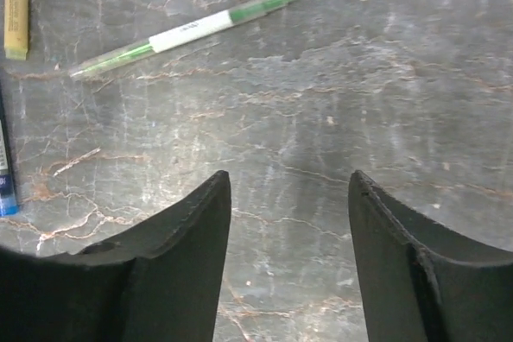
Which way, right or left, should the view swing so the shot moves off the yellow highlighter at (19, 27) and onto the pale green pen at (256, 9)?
right
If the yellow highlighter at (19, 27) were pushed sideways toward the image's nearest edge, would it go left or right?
left
